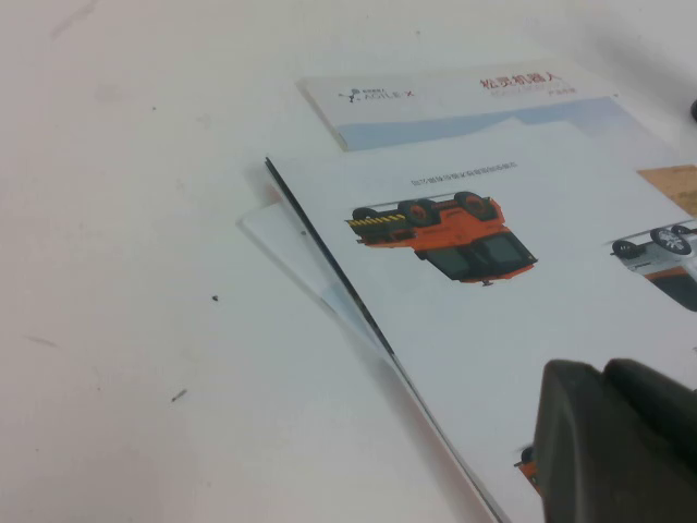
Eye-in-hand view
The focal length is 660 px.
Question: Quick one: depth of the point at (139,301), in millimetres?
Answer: 273 mm or so.

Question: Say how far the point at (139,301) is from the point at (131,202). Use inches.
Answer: The distance is about 2.3 in.

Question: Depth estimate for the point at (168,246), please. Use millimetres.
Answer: 294 mm.

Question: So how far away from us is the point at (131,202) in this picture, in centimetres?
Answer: Somewhere near 31.0 cm.

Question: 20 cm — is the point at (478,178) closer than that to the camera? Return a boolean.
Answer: false

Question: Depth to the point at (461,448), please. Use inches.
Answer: It's roughly 9.5 in from the lens.

